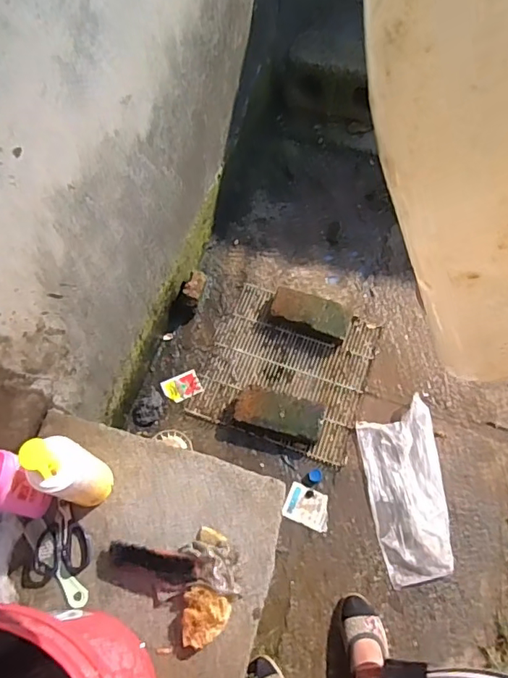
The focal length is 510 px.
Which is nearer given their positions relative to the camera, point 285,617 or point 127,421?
point 285,617

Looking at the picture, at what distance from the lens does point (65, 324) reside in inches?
37.00

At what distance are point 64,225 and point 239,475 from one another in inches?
20.50

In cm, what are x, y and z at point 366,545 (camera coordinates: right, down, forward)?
(28.3, 51.9, 128.9)

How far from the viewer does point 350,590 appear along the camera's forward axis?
4.102 ft

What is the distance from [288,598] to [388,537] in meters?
0.293

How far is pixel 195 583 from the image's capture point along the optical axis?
0.812 meters

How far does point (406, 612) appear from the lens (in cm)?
122.4

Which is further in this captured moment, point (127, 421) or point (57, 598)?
point (127, 421)

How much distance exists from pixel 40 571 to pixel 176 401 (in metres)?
0.672

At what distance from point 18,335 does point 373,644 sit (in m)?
1.008

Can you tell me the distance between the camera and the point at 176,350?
1.537 metres

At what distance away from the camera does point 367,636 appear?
117.2 centimetres

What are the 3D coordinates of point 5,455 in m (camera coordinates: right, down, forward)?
(-0.350, 0.165, 0.721)

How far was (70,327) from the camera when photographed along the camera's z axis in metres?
0.962

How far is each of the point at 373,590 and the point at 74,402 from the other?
33.05 inches

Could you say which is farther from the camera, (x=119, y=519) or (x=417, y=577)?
(x=417, y=577)

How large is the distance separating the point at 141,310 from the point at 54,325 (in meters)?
0.458

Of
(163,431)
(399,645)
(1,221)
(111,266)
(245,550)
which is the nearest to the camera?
(1,221)

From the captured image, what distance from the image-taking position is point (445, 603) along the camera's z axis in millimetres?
1238

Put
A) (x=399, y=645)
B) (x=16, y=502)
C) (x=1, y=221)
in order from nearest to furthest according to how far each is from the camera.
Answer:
(x=1, y=221) → (x=16, y=502) → (x=399, y=645)

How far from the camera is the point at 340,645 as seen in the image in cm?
119.1

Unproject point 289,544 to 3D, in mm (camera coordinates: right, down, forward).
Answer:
(90, 524, 1306)
